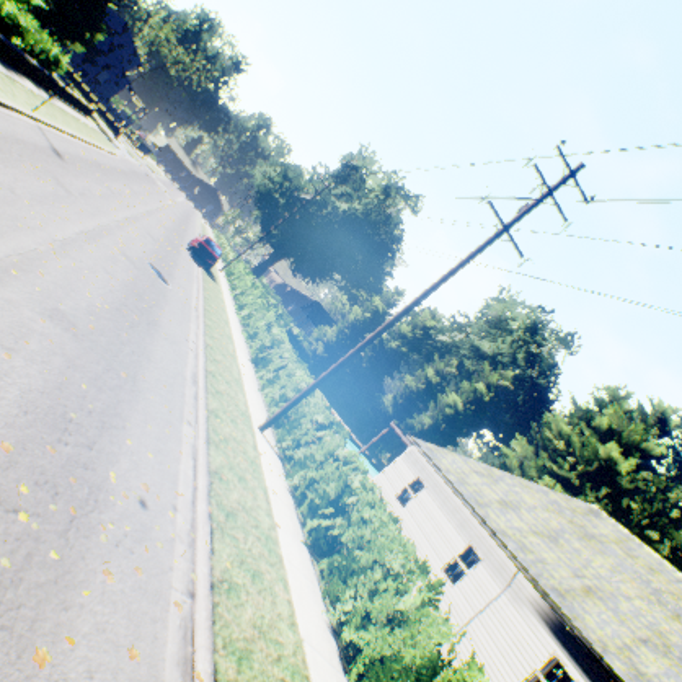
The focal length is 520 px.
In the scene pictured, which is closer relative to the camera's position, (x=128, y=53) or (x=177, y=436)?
(x=177, y=436)

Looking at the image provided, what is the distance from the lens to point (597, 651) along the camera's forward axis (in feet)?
48.9

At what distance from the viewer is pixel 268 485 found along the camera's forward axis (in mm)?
11511

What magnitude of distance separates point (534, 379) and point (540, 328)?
33.3 ft

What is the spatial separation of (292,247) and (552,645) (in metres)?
54.4

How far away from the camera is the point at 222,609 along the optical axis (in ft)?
20.5

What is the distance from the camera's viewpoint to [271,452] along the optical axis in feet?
45.6

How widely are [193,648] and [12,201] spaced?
8.76m

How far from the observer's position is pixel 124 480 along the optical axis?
21.4 ft

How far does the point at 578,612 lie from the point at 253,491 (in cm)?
1193

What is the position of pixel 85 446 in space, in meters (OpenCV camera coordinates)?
(-3.01, 1.22, 6.26)

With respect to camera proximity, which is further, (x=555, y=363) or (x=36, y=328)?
(x=555, y=363)

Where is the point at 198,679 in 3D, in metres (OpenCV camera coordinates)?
(-1.31, 3.08, 5.01)

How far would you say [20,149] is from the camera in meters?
13.3

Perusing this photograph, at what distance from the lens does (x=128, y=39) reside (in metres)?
73.0

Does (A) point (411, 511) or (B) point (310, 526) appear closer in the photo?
(B) point (310, 526)

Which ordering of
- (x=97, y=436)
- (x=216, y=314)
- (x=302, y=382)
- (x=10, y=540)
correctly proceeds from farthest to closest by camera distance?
(x=216, y=314) → (x=302, y=382) → (x=97, y=436) → (x=10, y=540)

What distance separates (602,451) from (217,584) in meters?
49.1

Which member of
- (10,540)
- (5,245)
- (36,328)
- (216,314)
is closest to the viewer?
(10,540)

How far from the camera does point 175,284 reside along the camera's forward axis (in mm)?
19753

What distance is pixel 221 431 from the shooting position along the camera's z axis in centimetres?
1116

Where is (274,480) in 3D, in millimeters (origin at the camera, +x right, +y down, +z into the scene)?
(-1513, 3166, 12262)

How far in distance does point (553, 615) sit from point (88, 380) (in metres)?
15.6
